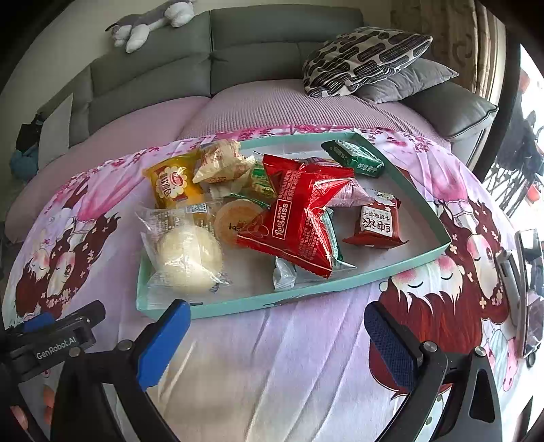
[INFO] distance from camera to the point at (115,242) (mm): 215
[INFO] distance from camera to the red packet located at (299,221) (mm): 133
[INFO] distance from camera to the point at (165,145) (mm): 363
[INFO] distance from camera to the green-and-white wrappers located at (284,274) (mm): 160
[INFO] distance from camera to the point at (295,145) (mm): 294
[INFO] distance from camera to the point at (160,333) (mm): 73
